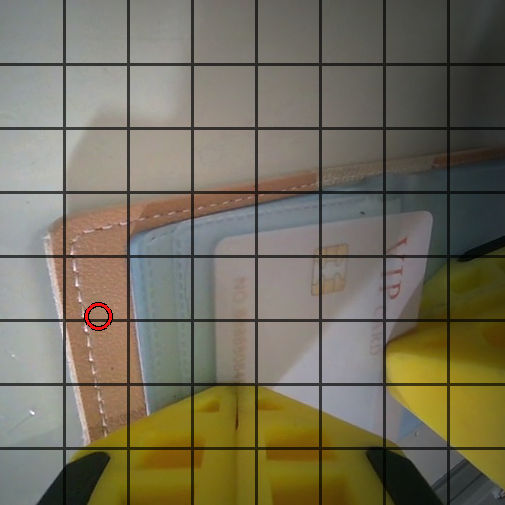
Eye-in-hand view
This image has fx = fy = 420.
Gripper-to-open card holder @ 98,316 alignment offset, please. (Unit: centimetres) left: 2.5 cm, up: 3.0 cm
